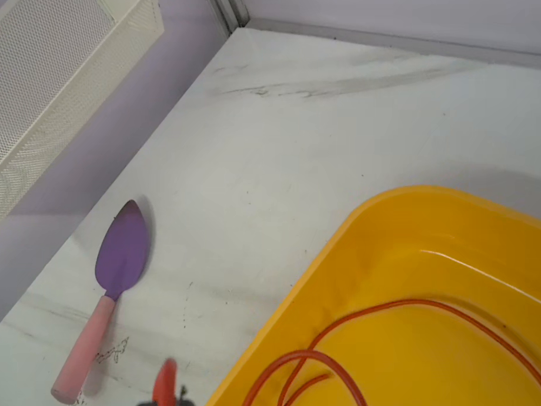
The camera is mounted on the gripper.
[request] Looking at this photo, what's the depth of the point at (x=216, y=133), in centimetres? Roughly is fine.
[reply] 49 cm
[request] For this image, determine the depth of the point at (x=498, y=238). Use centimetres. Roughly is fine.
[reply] 29 cm
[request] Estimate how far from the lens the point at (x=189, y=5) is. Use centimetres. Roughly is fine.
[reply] 55 cm
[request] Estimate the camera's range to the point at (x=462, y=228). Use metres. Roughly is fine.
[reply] 0.30 m
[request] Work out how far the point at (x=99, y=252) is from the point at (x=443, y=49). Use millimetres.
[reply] 412 mm
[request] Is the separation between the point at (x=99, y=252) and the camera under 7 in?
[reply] No
